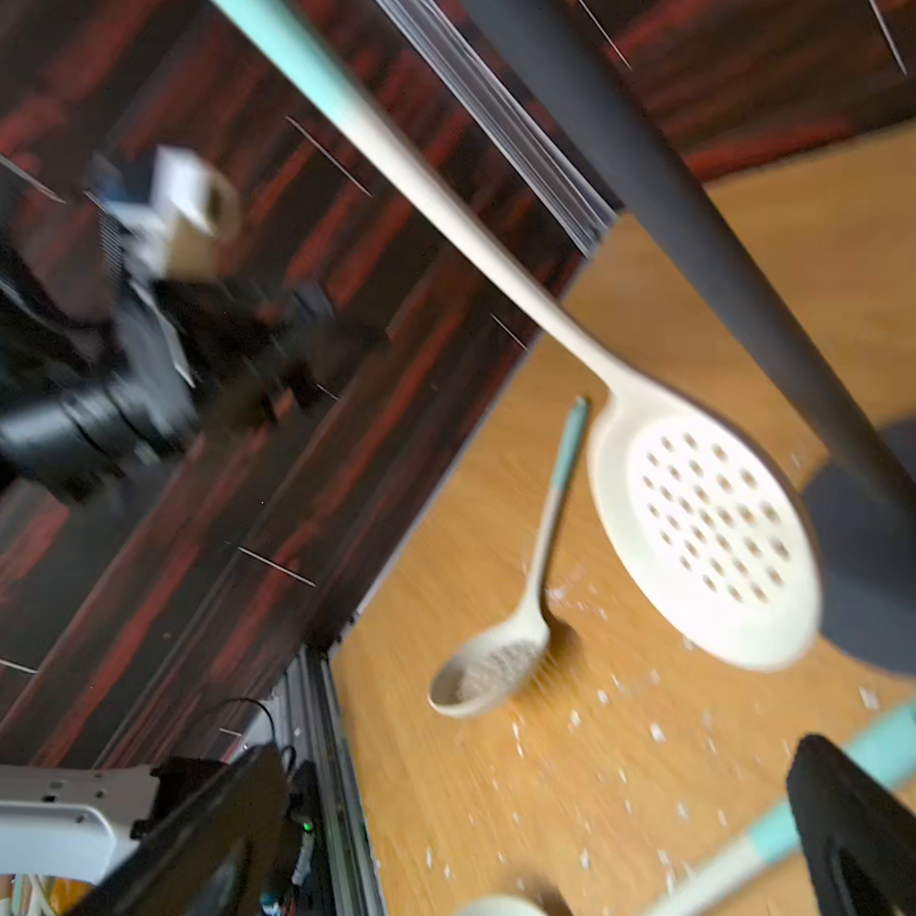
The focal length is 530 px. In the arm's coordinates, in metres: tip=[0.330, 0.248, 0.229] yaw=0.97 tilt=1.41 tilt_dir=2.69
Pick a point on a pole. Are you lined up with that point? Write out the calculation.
Pole: at (700, 244)
Where the gripper would land if lowered straight down: below the image
Error right in the image ≈ 0.070 m
Error up in the image ≈ 0.121 m
Image right, in the arm's axes = (cos(yaw), sin(yaw)) = (cos(0.97), sin(0.97)) = (0.565, 0.825)
Image up, in the arm's axes = (-sin(yaw), cos(yaw)) = (-0.825, 0.565)
Move = error right * image right + error up * image up = 0.070 * (0.565, 0.825) + 0.121 * (-0.825, 0.565) = (-0.060, 0.126) m
New position = tip + move = (0.330, 0.248) + (-0.060, 0.126) = (0.270, 0.374) m
Length of the move = sqrt((-0.060)^2 + 0.126^2) = 0.140 m
Lined up (within 0.02 m)? 0.140 >= 0.02, so no
